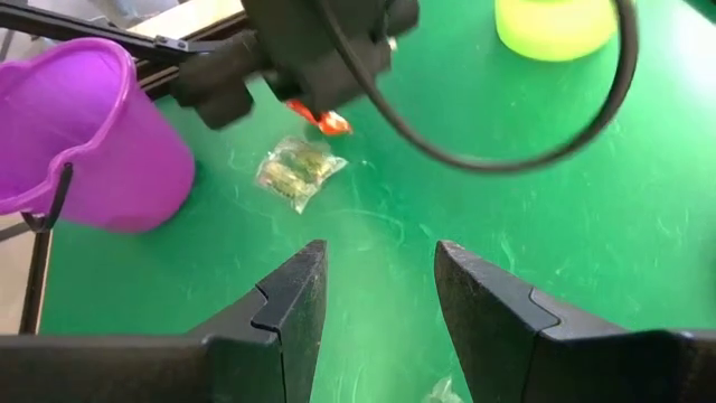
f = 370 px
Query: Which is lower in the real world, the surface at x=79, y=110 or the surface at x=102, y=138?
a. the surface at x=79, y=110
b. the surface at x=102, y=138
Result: a
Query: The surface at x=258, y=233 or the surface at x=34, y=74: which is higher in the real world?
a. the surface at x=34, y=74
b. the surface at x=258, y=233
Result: a
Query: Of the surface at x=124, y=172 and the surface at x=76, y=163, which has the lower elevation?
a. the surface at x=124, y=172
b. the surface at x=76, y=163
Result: a
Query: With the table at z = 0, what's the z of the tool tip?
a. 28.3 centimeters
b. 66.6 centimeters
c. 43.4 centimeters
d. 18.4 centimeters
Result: d
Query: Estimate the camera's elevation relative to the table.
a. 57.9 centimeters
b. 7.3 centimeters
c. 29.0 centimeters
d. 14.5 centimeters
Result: c
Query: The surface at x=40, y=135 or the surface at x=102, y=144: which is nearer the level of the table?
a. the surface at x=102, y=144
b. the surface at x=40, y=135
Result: b
